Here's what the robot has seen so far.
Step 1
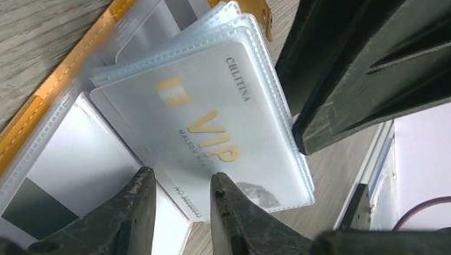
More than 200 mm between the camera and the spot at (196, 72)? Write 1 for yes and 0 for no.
0
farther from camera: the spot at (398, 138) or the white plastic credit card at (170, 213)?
the spot at (398, 138)
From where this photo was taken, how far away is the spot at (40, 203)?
around 114 mm
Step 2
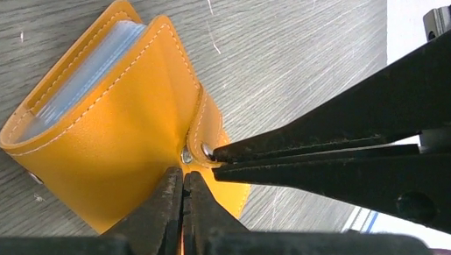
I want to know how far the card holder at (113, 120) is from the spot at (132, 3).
around 64 mm
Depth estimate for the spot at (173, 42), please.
around 138 mm
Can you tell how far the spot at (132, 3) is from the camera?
around 156 mm
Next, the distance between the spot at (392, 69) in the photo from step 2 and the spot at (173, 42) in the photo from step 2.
around 75 mm
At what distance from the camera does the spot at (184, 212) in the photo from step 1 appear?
around 170 mm
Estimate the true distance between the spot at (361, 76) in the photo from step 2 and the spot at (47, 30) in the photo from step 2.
around 381 mm
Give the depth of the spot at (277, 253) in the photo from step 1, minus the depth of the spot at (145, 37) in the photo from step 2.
-56 mm
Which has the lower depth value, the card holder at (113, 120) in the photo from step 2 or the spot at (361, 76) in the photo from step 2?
the card holder at (113, 120) in the photo from step 2
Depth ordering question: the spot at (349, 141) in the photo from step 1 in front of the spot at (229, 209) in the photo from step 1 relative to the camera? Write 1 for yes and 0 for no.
0
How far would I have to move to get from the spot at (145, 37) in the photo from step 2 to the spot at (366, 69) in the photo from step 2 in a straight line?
around 381 mm
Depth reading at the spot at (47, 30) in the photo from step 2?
around 125 mm
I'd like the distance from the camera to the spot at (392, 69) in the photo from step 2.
around 96 mm
